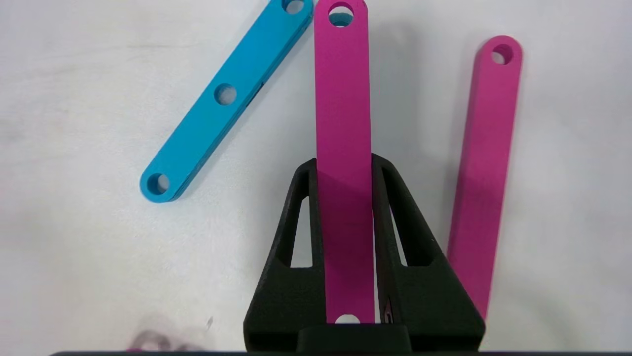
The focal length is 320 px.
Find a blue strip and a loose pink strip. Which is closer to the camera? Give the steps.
Blue strip: pixel (227, 98), depth ≈ 14.9 cm
Loose pink strip: pixel (343, 98), depth ≈ 11.9 cm
Compare the depths: 11.9 < 14.9
Closer: loose pink strip
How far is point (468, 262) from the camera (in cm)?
13.7
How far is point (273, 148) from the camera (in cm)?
15.0
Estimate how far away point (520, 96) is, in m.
0.144
